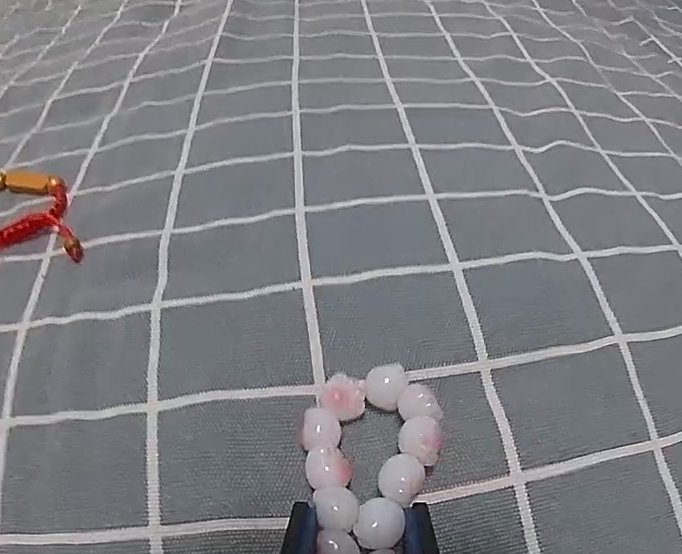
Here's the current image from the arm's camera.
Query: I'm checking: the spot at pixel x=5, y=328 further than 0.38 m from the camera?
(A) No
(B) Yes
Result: A
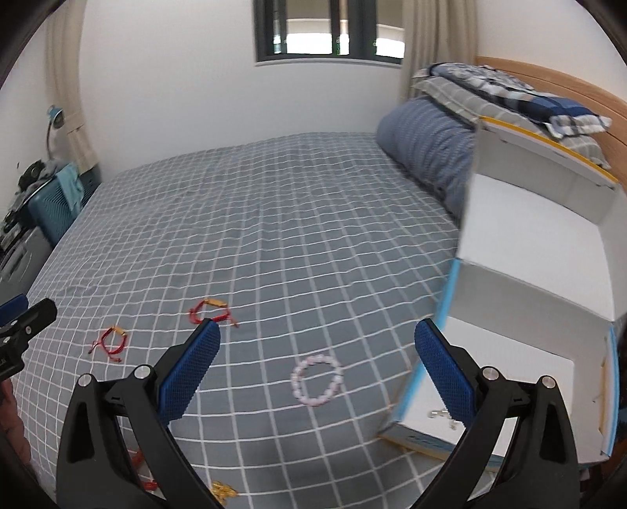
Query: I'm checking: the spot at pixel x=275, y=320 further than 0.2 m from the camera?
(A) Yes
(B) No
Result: A
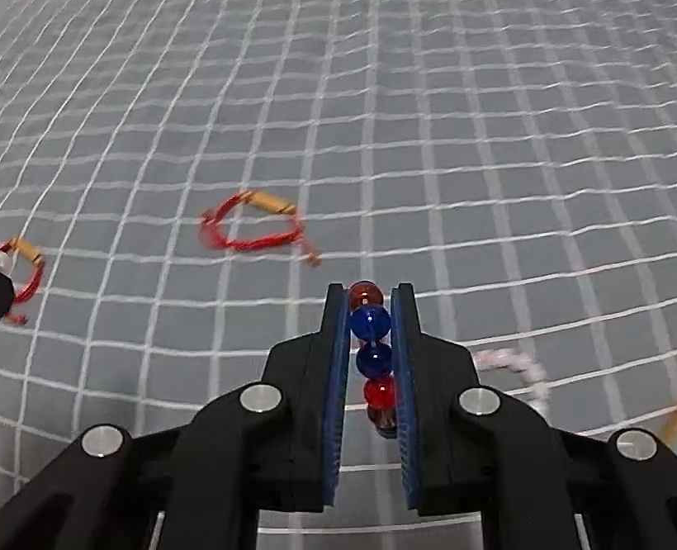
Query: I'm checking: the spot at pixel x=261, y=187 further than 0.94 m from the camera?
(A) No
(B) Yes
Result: A
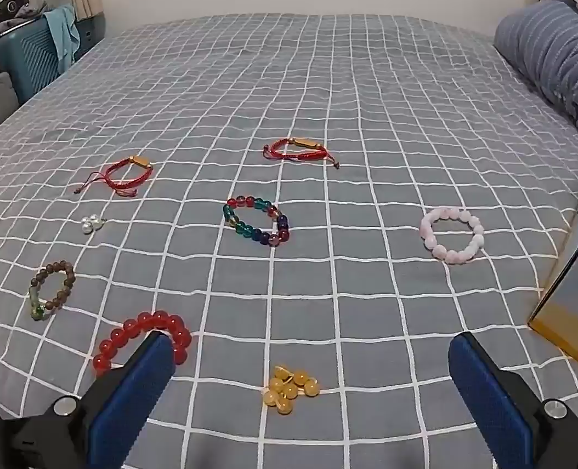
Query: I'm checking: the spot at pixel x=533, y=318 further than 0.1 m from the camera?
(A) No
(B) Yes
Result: B
